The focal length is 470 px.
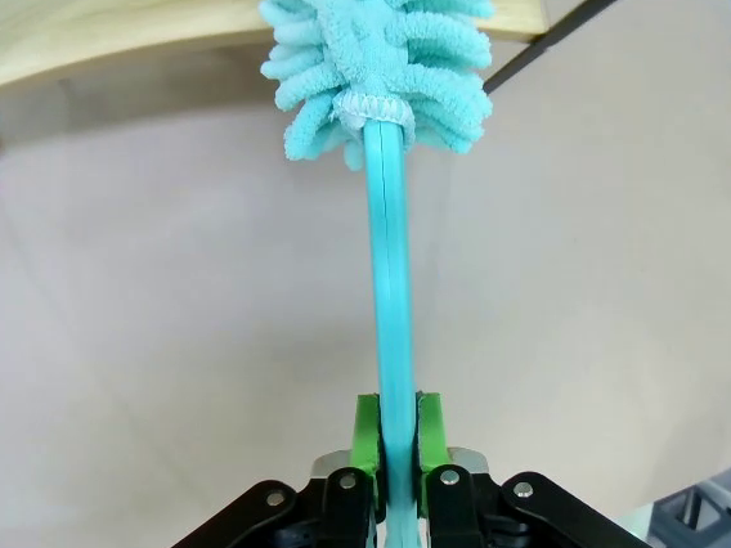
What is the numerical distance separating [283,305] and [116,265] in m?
0.135

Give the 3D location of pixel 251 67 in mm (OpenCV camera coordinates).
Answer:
(-87, -157, 326)

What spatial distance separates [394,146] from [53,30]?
177 mm

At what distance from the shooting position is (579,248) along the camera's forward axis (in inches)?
14.48

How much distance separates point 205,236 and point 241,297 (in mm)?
53

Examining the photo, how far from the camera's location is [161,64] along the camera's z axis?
1.038 feet

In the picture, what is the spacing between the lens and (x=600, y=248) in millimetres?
371

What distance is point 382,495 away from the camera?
0.389 feet

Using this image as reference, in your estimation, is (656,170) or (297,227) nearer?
(297,227)

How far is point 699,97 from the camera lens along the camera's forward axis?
14.76 inches

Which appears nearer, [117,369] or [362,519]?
[362,519]

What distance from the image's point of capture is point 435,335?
0.358 meters

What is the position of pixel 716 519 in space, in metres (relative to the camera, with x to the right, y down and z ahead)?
(1.312, 0.916, 1.217)

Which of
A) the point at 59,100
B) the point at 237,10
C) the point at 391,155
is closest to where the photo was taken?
the point at 391,155

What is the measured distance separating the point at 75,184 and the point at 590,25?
464 millimetres

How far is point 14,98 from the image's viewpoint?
29.9 cm

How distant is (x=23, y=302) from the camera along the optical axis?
0.315 m

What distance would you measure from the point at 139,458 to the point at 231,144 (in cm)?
26.3

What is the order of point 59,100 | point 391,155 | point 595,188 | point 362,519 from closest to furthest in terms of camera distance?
point 362,519
point 391,155
point 59,100
point 595,188

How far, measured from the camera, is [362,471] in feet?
0.346

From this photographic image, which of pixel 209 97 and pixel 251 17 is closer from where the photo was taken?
pixel 251 17

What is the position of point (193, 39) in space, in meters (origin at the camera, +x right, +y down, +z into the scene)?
(-0.073, -0.099, 0.170)
